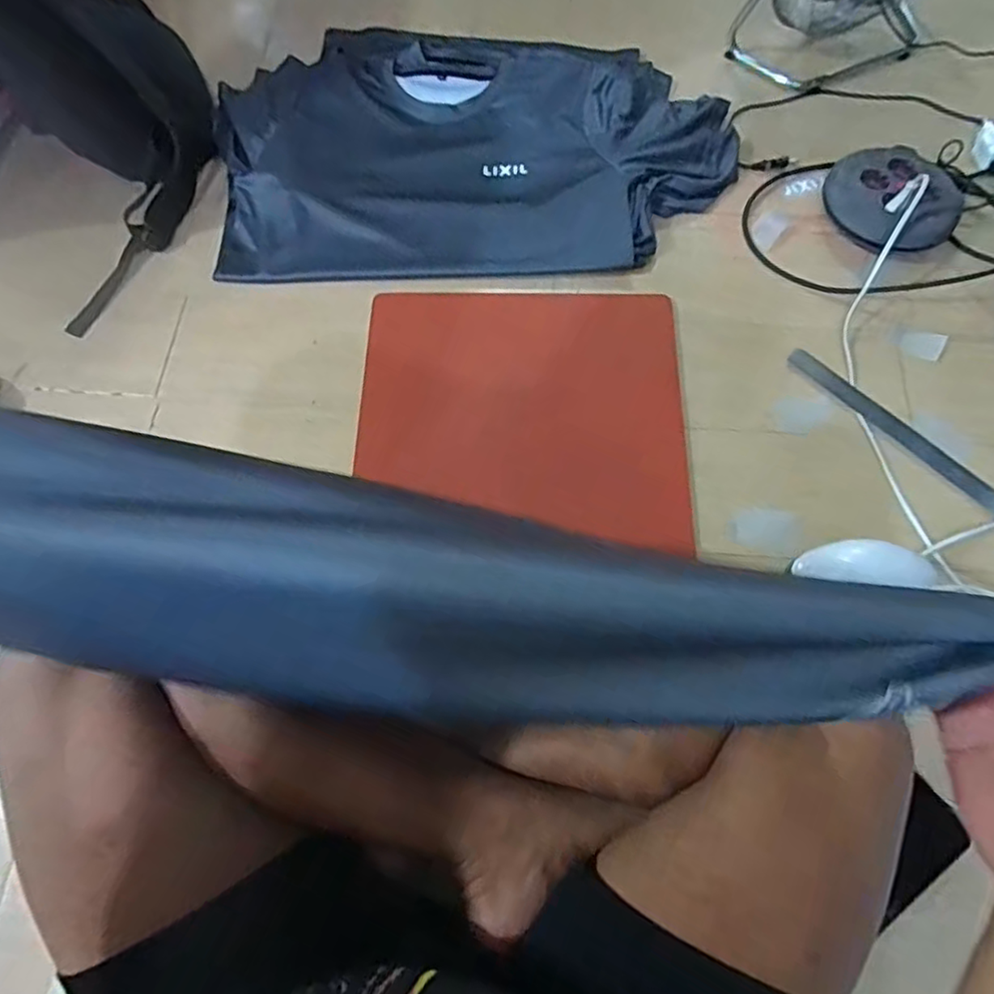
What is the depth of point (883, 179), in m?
0.760
